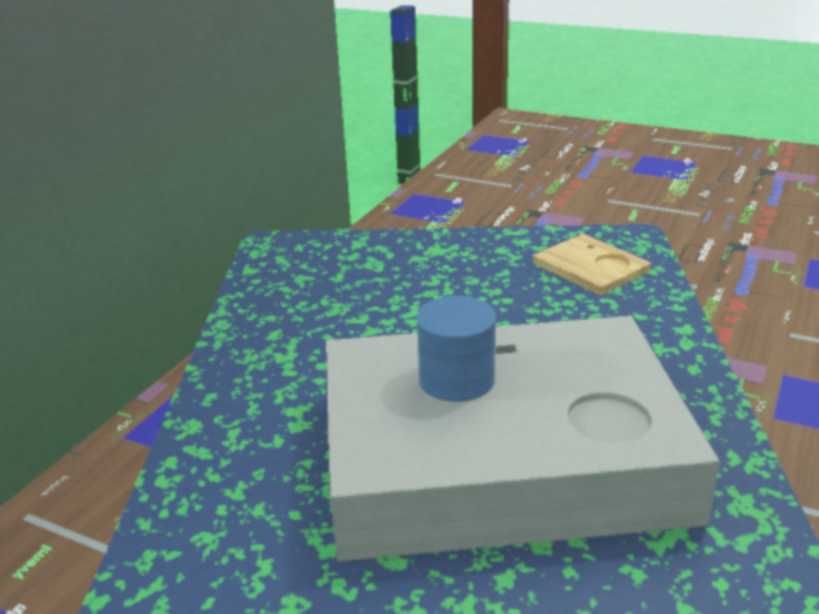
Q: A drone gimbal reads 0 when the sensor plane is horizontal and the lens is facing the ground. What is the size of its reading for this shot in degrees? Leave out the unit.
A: 60
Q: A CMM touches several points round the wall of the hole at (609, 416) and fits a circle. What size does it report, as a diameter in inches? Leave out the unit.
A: 1.9
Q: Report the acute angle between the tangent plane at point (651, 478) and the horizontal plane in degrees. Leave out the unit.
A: 90
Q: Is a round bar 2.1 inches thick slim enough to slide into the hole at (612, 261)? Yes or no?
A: no
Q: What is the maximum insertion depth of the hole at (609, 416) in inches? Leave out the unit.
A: 0.2
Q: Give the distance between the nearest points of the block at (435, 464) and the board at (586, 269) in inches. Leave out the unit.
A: 4.4
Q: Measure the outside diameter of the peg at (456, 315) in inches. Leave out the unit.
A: 1.9
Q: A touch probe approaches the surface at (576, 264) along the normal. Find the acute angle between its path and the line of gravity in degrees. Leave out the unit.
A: 1
